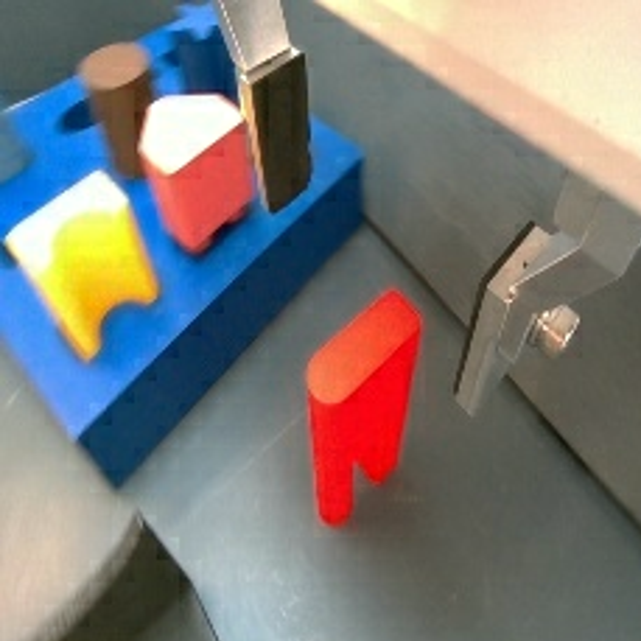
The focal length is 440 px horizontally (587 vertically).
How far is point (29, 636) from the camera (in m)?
0.218
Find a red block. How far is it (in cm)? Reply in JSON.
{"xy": [359, 382], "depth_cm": 16.9}
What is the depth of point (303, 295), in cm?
32.0
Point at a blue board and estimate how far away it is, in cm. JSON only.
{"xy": [152, 365], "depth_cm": 23.4}
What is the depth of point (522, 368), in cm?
27.7
